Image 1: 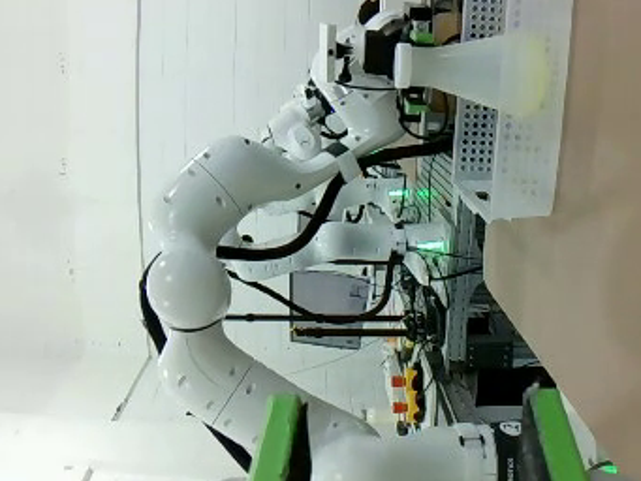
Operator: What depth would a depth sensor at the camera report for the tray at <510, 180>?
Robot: Around 0.72 metres.
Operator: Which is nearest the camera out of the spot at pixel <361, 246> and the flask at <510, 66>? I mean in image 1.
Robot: The flask at <510, 66>.
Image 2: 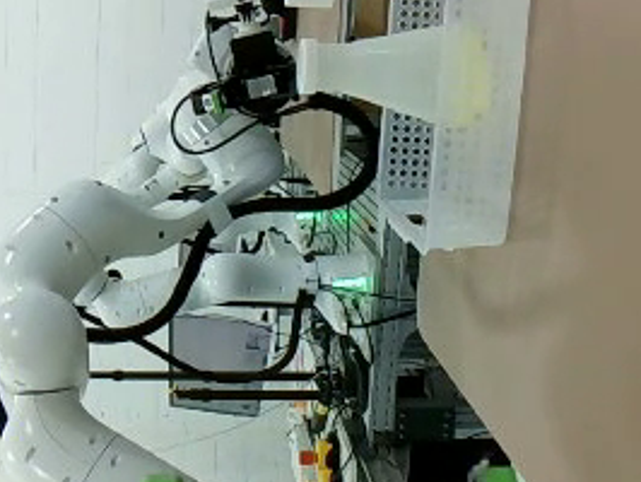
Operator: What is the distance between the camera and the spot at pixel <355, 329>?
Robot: Around 2.01 metres.
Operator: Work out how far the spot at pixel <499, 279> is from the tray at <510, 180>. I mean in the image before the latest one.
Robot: Around 0.25 metres.
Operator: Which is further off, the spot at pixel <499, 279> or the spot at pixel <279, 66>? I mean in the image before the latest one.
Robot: The spot at pixel <279, 66>.
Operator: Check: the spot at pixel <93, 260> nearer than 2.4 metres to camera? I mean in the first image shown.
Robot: No.
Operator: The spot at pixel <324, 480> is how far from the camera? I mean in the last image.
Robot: Around 2.02 metres.
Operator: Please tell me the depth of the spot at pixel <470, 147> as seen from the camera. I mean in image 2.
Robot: Around 0.73 metres.
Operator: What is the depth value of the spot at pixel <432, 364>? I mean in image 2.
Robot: Around 2.10 metres.
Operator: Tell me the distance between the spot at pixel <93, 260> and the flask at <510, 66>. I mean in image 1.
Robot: Around 3.92 metres.
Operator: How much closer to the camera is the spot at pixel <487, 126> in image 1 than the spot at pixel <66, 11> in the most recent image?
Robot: 2.95 metres.
